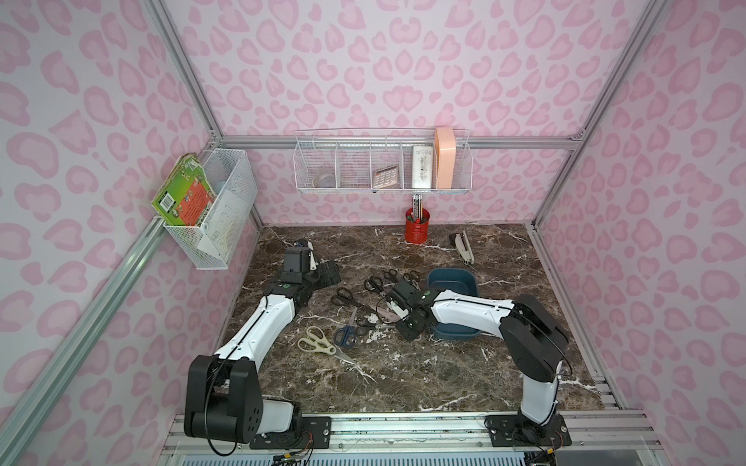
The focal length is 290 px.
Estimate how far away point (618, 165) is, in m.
0.853
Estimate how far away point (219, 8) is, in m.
0.718
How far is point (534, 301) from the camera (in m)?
0.522
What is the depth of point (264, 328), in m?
0.514
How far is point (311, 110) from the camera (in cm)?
91.5
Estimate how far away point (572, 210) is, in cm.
106.5
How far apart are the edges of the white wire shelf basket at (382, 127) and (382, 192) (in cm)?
23.4
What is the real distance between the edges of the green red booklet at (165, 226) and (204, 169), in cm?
18.7
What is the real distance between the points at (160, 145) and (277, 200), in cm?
47.0
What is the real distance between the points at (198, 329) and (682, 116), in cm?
139.4
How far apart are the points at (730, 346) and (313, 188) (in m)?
1.101
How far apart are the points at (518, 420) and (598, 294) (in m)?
0.531
